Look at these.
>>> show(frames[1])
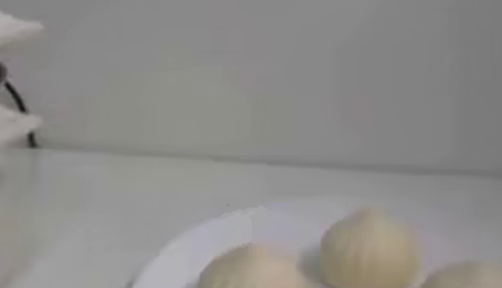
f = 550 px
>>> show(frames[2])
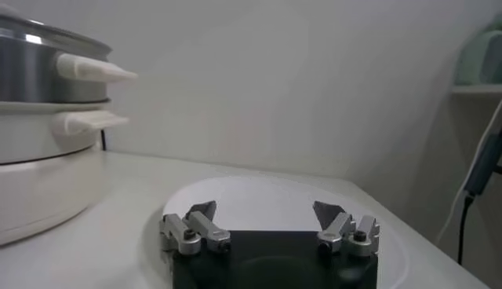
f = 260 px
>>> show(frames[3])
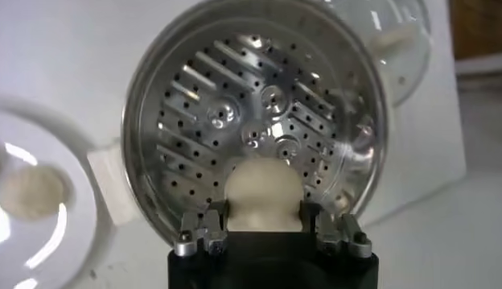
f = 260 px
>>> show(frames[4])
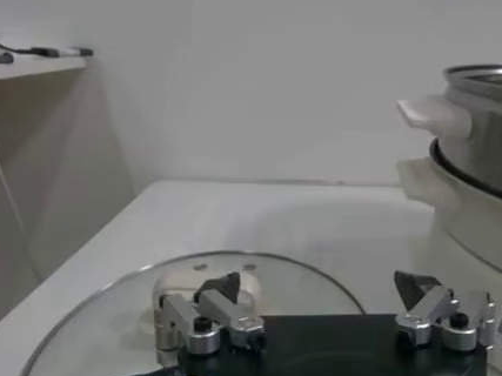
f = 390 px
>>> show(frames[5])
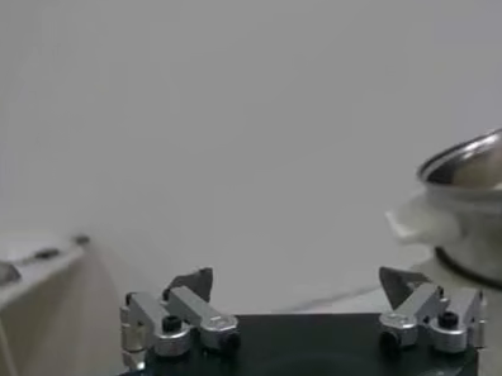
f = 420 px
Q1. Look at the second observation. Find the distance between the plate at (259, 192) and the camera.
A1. About 18.1 inches

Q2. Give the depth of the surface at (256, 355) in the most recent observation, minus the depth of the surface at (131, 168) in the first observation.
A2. -20.5 inches

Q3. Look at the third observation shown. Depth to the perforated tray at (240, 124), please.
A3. About 13.2 inches

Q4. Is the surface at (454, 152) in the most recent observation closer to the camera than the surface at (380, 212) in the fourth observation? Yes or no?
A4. Yes

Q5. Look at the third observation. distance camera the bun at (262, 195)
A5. About 8.8 inches

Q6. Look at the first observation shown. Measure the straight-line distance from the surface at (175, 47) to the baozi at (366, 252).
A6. About 13.9 inches

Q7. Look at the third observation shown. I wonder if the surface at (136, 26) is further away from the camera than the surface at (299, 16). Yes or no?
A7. Yes

